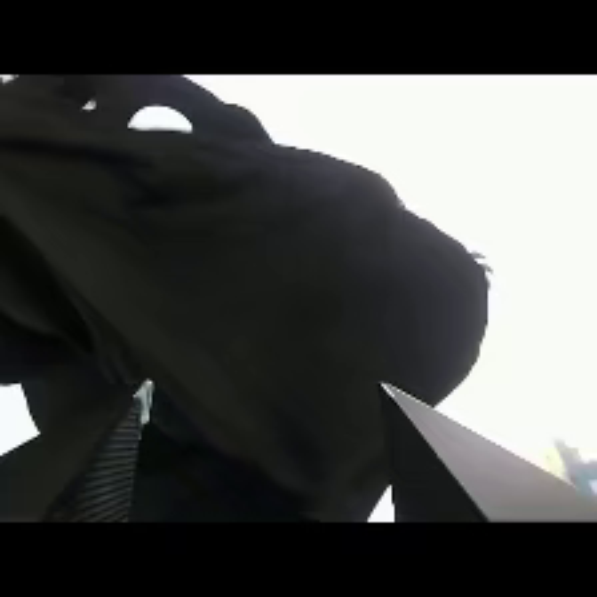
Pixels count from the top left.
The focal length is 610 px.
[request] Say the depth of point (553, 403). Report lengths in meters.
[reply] approximately 0.421 m
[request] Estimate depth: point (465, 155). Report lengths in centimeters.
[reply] approximately 45.2 cm
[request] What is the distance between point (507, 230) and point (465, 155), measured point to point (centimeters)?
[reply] approximately 6.4 cm
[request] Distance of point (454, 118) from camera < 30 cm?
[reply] no
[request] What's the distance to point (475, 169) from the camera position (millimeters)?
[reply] approximately 449 mm
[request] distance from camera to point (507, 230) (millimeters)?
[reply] approximately 440 mm
